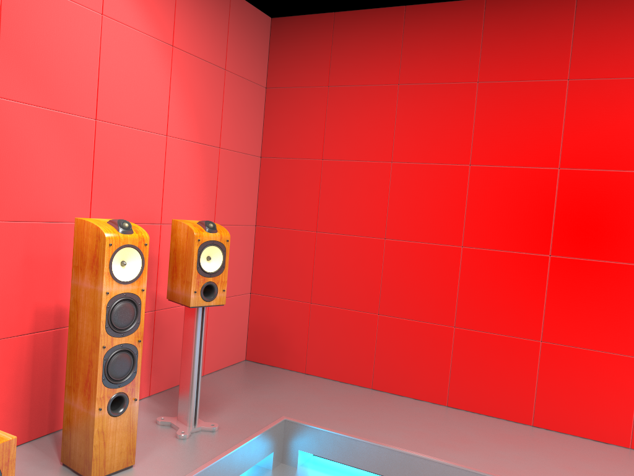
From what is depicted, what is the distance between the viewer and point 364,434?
2891 mm

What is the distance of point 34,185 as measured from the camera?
239 centimetres

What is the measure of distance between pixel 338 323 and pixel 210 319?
860 millimetres

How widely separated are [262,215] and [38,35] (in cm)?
196

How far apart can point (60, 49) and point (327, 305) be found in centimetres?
223

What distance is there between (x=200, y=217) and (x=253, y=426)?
1.32 m

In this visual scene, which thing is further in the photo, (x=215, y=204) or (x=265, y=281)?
(x=265, y=281)

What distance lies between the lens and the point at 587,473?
2642 mm

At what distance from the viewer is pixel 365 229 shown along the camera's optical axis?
365 centimetres

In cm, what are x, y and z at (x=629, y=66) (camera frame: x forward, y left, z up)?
(297, -169, 93)

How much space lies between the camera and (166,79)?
10.0 ft

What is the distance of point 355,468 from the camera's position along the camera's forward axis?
304 cm

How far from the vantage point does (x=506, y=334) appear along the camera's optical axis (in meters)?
3.26

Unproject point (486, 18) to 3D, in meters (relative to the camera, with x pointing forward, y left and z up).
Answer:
(3.29, -1.02, 1.32)

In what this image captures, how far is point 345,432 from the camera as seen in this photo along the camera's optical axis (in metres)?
2.89

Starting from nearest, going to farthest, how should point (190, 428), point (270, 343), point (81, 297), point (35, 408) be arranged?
point (81, 297)
point (35, 408)
point (190, 428)
point (270, 343)

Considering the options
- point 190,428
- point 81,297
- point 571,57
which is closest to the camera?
point 81,297

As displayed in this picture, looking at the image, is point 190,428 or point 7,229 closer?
point 7,229

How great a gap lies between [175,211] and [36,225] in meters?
0.91

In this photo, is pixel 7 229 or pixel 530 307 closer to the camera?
pixel 7 229

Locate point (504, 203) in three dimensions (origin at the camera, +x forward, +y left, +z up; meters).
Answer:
(3.26, -1.11, 0.20)

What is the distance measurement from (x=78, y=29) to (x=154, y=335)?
5.44ft

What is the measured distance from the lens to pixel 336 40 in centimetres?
372
